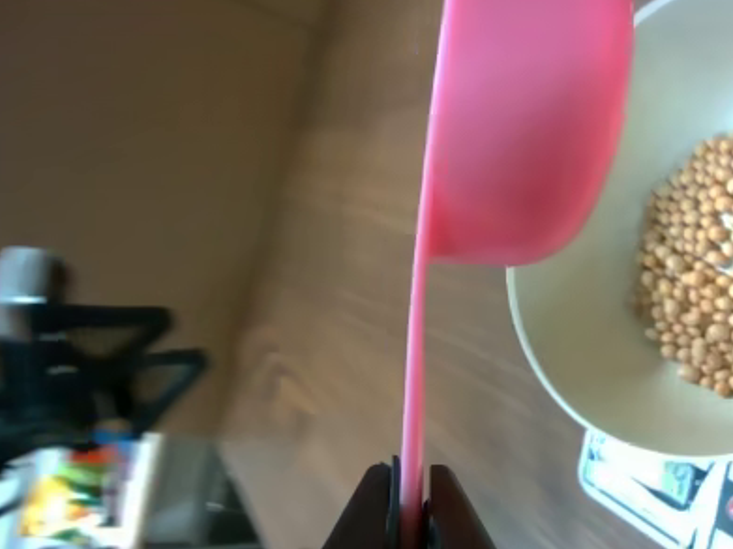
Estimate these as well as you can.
Identify whichever of pixel (120, 506) and the scoop located at (522, 105) lies farther from the camera.

pixel (120, 506)

Please tell me whether pixel (254, 300) or pixel (441, 171) is farther from the camera.

pixel (254, 300)

Need depth of pixel (718, 347) from the camera. Answer in cm.

23.2

